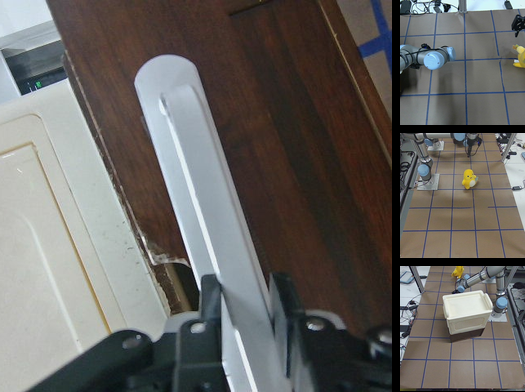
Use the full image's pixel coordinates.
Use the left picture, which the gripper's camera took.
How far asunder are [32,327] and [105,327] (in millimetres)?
49

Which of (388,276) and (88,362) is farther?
(388,276)

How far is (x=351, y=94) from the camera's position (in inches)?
10.97

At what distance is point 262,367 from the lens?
146 millimetres

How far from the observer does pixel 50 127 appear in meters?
0.274

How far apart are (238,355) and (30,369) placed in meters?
0.175

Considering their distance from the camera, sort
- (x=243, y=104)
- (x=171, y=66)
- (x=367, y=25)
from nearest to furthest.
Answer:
(x=171, y=66)
(x=243, y=104)
(x=367, y=25)

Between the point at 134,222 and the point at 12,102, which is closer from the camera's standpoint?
the point at 134,222

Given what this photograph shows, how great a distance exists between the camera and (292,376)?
0.388 feet

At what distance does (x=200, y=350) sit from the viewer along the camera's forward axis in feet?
0.317

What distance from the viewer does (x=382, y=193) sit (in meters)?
0.274

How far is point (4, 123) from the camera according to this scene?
27.2cm

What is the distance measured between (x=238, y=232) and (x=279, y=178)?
0.052 m

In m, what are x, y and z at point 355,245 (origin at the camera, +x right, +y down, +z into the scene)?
(0.115, 0.036, 0.270)

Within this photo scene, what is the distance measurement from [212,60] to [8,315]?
213 mm

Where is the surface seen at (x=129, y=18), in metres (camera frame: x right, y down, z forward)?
(-0.032, -0.085, 0.186)

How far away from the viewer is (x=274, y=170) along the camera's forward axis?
0.186 m
